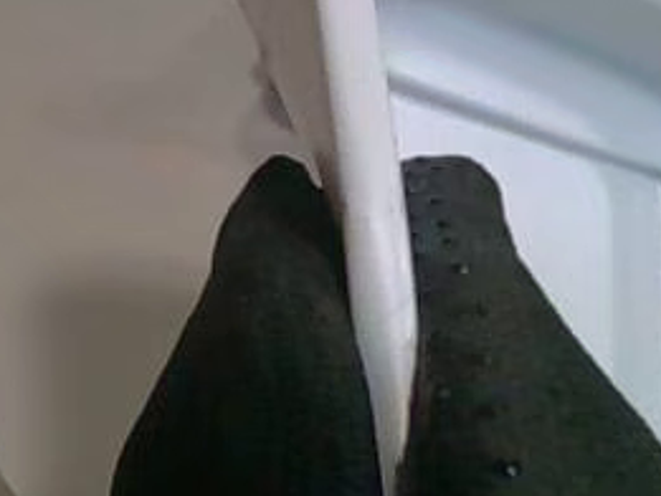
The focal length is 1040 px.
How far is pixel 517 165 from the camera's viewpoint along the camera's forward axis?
136 mm

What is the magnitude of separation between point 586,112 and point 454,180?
73 millimetres

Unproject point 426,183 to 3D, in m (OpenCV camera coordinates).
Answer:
(0.007, -0.005, 0.077)

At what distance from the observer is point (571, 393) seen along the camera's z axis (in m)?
0.065

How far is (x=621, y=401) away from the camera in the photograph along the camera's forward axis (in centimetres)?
6.7

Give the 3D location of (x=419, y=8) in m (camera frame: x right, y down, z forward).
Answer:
(0.011, -0.030, 0.127)

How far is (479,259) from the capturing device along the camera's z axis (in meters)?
0.071

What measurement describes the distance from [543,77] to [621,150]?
0.017 metres

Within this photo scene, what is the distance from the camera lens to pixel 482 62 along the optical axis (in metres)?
0.134

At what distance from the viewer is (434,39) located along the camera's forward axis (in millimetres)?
130

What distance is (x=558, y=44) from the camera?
139mm

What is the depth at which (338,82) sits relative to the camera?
0.234ft

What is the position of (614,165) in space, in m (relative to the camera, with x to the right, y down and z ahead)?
(0.039, -0.012, 0.147)

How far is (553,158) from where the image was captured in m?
0.140
